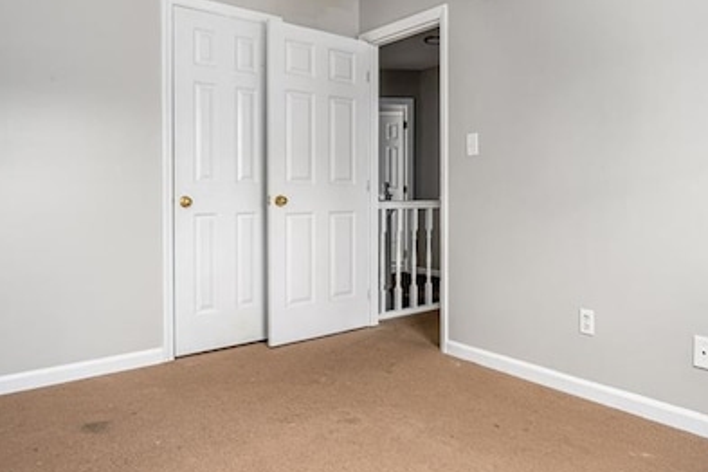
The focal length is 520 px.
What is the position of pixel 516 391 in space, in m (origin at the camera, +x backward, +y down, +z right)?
(-2.50, 0.74, 0.79)

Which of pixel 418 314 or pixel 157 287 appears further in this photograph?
pixel 418 314

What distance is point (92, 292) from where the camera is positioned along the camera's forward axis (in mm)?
2893

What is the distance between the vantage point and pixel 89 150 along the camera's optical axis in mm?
2817

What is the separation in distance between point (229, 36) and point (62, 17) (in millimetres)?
852

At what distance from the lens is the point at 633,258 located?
214cm

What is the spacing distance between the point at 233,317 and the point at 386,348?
0.96m

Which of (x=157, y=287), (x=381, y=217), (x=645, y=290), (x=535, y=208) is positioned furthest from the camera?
(x=381, y=217)

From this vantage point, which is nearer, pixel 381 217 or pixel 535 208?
pixel 535 208

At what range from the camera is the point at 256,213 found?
3.36m

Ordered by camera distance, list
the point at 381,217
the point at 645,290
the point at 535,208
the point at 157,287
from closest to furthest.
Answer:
the point at 645,290
the point at 535,208
the point at 157,287
the point at 381,217

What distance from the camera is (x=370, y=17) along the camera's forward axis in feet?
11.7

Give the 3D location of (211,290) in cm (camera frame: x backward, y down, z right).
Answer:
(-324, 31, -83)

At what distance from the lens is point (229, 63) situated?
3.17 m

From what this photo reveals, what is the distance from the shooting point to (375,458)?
6.37 ft

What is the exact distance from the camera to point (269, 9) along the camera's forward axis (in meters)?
3.30

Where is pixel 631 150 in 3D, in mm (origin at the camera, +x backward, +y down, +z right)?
(-2104, -371, 1207)

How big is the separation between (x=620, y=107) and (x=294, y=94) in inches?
77.6

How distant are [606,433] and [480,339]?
0.94m

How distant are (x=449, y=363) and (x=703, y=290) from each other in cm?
140

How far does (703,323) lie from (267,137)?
2491 millimetres

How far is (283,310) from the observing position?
11.0ft

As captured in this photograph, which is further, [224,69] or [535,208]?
[224,69]
